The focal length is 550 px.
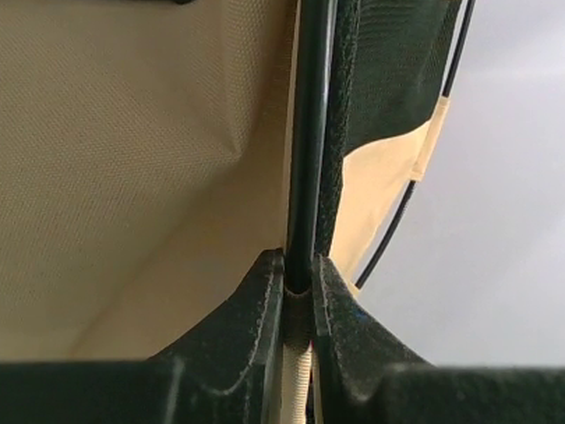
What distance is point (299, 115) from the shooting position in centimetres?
12.1

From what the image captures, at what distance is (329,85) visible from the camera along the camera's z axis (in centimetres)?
12.0

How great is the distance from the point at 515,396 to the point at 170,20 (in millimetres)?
134

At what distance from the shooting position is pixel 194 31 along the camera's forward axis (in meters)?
0.140

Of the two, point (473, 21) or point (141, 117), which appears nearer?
point (141, 117)

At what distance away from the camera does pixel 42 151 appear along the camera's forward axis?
0.551 ft

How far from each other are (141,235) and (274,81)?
0.232 feet

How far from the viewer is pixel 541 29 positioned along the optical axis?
0.822 metres

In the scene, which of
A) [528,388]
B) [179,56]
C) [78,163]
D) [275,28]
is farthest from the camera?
[78,163]

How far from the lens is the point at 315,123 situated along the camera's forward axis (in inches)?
4.75

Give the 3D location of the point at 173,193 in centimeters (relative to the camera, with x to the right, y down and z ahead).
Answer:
(-3.3, -0.6, 16.6)

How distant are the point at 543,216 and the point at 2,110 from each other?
0.849 meters

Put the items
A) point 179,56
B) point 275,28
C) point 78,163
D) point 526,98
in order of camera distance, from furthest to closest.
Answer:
point 526,98, point 78,163, point 179,56, point 275,28

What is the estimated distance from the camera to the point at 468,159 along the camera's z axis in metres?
0.884

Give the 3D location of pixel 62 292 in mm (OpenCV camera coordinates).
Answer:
(-77, 28, 195)

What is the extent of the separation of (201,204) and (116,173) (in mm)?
27

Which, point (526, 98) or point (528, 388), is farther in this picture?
point (526, 98)

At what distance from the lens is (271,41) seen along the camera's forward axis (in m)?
0.129

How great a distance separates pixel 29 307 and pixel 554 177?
2.709ft

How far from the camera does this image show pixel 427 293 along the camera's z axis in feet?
3.072

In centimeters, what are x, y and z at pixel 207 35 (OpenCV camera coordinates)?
(-1.9, -4.5, 13.8)

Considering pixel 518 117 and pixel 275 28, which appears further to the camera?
pixel 518 117
